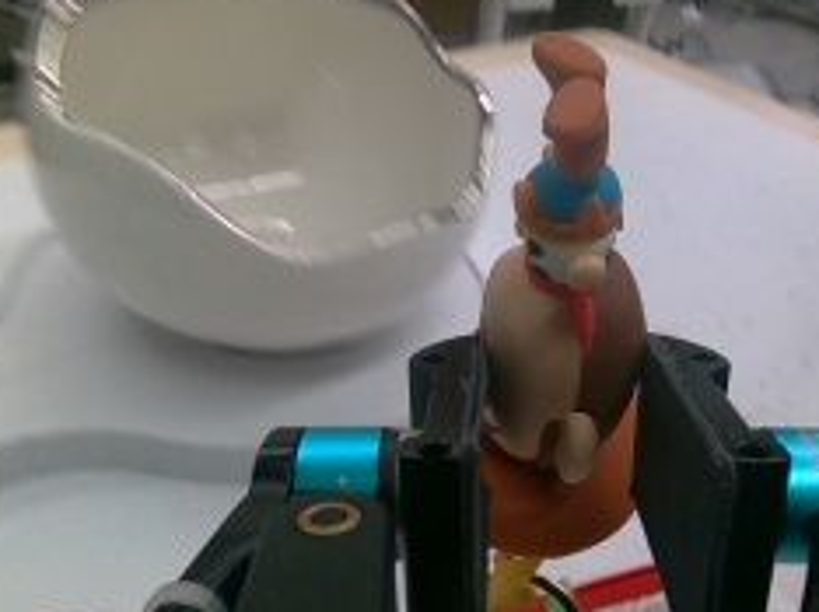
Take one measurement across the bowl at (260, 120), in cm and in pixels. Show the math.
True span ≈ 12.7 cm
Edge pixels: (33, 164), (488, 164)
Apparent span = 488 - 33 = 455 px
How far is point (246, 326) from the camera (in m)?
0.217
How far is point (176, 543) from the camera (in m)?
0.206
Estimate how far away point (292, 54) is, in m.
0.269
